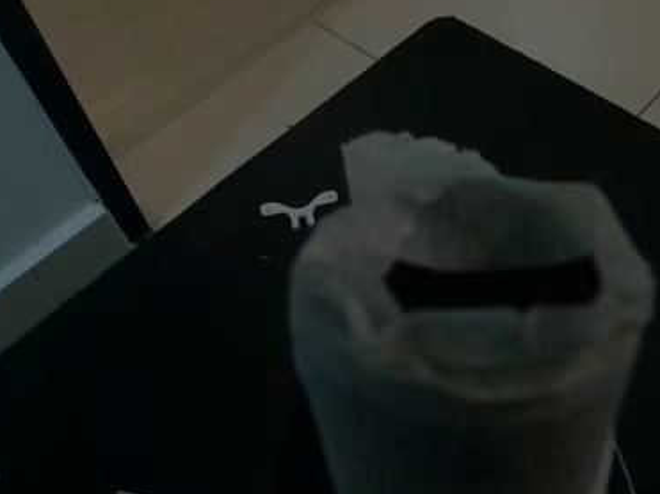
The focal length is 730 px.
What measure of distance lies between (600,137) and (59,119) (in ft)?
2.10

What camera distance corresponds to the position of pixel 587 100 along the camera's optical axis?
0.96 meters

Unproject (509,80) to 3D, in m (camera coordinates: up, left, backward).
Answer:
(0.231, -0.248, -0.988)

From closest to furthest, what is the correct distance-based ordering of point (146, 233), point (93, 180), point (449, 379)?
point (449, 379) < point (93, 180) < point (146, 233)

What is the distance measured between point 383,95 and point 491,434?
0.94m

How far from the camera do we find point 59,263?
31.92 inches

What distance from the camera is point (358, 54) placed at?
1073mm

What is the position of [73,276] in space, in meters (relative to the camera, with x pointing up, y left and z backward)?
(-0.032, 0.286, -0.836)

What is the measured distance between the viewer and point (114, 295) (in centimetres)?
84.7

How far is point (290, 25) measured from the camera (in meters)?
1.13

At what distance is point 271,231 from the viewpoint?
0.87 meters

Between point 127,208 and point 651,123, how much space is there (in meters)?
0.68

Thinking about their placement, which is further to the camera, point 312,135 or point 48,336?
point 312,135

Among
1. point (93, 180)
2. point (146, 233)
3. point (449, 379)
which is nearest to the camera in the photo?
point (449, 379)

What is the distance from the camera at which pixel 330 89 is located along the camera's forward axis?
1.03 m

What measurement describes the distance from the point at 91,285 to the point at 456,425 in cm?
82.9

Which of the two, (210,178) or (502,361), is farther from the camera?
(210,178)

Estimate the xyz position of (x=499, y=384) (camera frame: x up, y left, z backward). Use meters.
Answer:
(-0.016, -0.019, -0.084)

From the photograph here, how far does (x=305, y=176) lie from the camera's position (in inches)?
36.42

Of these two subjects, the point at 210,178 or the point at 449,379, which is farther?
the point at 210,178

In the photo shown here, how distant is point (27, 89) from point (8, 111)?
25mm

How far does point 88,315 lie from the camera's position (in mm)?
838

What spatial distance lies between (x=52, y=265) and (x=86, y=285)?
0.06 meters
